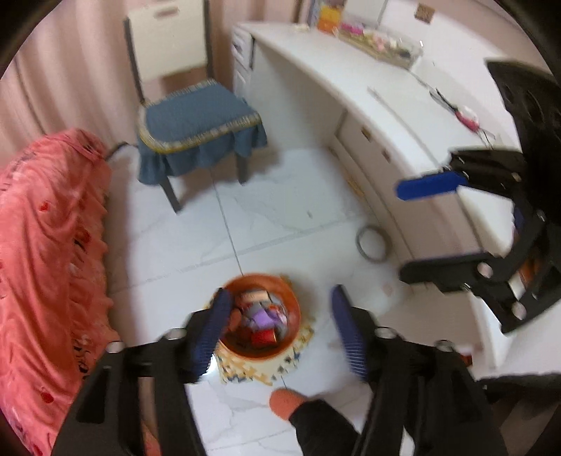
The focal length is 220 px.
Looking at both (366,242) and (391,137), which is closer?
(391,137)

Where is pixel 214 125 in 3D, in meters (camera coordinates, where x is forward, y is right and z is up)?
(0.644, -0.221, 0.399)

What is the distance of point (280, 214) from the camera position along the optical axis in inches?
39.59

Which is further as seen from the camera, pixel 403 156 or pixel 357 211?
pixel 357 211

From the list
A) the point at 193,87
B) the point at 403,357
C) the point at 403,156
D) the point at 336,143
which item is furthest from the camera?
the point at 336,143

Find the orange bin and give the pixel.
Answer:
[293, 312]

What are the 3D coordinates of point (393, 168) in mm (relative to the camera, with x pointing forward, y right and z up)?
(878, 545, 345)

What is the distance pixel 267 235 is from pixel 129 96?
111.0 centimetres

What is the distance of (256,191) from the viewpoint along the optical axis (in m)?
1.044

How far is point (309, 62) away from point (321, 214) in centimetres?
75.3

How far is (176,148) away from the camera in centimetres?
60.8

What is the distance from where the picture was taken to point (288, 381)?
705 mm

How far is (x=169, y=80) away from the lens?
2.603ft

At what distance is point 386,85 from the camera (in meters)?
0.356

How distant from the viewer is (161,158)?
1.982 ft

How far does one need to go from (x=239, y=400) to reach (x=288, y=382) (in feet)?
0.670

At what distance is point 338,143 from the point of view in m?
1.175

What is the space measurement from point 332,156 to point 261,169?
45.8 centimetres
